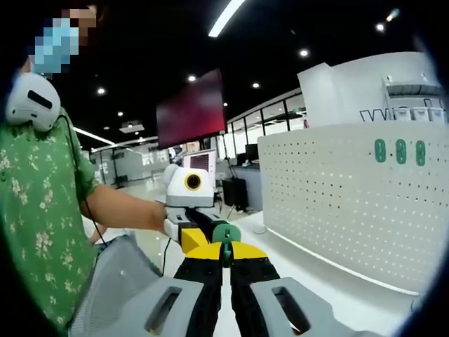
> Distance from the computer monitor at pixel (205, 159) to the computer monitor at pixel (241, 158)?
Approximately 87.0 inches.
